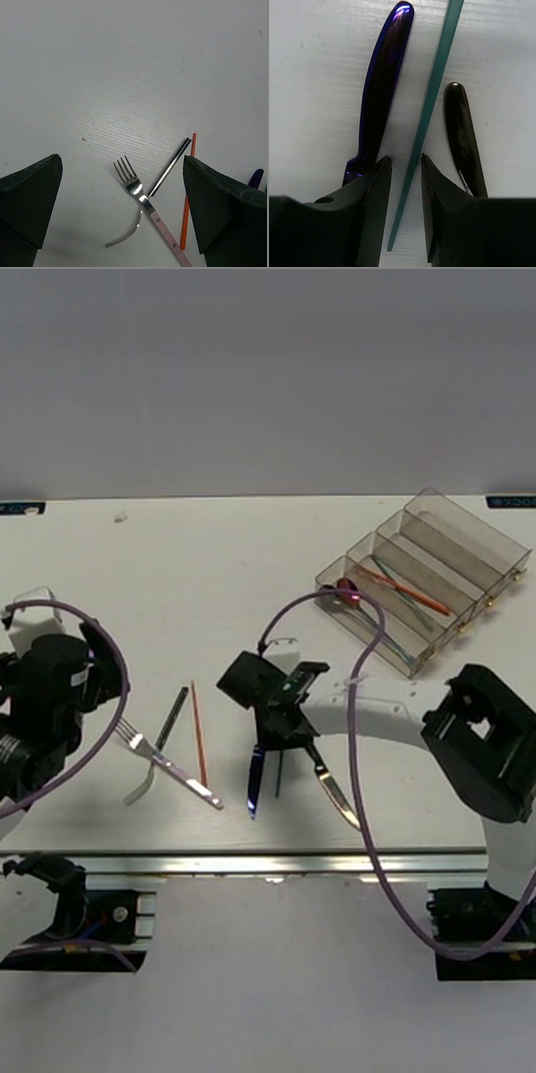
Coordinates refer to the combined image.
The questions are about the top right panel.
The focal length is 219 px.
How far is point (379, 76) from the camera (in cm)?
12.4
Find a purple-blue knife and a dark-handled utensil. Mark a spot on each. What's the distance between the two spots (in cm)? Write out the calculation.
Purple-blue knife: pixel (383, 83), depth ≈ 12.6 cm
Dark-handled utensil: pixel (460, 133), depth ≈ 13.8 cm
Offset across the image ≈ 5.5 cm
Depth offset = 13.8 - 12.6 = 1.2 cm
Straight-line distance = √(offset across the image² + depth offset²) = √(5.5² + 1.2²) = 5.6 cm
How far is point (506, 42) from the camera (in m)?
0.119
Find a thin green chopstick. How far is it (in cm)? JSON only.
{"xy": [429, 100], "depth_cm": 13.2}
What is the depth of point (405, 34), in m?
0.115
